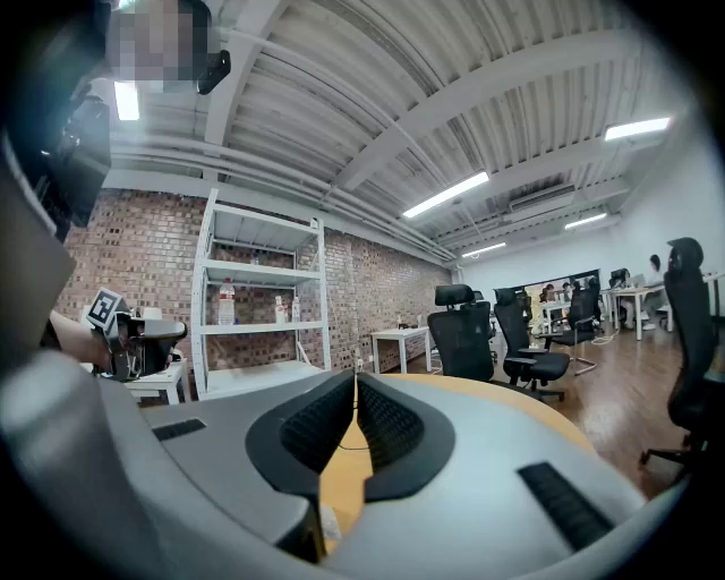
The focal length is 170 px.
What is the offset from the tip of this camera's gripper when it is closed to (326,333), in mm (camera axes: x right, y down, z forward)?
(-279, 309, 1260)

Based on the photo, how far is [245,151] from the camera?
138.7 cm

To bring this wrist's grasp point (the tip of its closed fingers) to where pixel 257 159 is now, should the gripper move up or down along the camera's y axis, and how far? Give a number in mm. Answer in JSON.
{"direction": "up", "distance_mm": 1257}

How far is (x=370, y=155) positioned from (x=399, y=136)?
36.8 cm

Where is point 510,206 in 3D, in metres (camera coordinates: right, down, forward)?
(2.675, -1.494, 2.335)

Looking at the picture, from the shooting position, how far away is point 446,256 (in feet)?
13.825

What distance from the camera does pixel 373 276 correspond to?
2711 mm

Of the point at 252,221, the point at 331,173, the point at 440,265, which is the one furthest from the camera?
the point at 440,265

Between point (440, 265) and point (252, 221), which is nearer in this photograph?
point (252, 221)

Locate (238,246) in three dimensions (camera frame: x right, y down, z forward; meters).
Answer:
(-1.249, -0.438, 1.495)

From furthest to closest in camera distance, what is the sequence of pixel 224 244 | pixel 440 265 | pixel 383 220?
pixel 440 265 > pixel 383 220 > pixel 224 244

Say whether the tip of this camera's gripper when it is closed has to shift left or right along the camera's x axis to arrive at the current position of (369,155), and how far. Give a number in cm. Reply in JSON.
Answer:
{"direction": "right", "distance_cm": 9.3}

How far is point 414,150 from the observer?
1.665m

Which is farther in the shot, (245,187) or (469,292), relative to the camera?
(245,187)

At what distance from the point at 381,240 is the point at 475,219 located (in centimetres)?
219.2

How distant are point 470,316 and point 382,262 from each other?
6.445 ft

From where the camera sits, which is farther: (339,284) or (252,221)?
(339,284)

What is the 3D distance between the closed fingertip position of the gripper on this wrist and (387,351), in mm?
2756

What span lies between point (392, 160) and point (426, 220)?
4.753 feet

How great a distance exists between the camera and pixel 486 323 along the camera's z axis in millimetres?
1111

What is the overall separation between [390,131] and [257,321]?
2.306m

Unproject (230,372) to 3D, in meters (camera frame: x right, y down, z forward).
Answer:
(-1.121, 0.707, 1.172)

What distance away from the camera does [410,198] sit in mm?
2593

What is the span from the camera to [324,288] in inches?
56.43

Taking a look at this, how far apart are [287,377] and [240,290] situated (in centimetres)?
95.5

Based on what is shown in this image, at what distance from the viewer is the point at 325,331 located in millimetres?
1367

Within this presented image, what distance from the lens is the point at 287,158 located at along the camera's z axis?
64.19 inches
